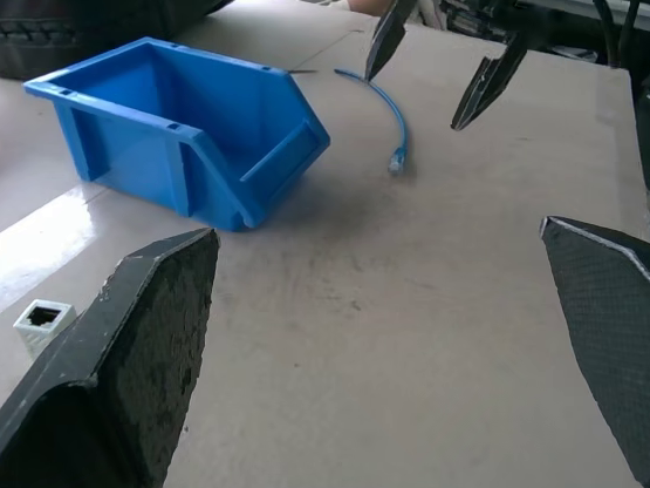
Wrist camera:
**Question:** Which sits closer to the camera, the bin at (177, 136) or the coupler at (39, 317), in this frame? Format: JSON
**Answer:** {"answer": "coupler"}

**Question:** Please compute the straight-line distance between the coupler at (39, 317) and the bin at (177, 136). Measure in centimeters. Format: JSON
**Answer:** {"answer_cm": 11.5}

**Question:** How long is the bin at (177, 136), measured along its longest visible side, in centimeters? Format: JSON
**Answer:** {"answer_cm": 18.7}

